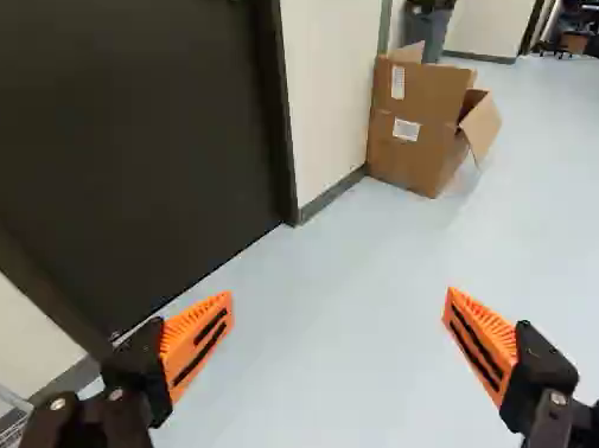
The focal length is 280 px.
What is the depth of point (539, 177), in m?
1.925
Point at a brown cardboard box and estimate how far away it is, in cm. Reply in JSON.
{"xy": [431, 119], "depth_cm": 144.7}
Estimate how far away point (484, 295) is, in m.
1.171
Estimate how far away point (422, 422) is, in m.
0.833
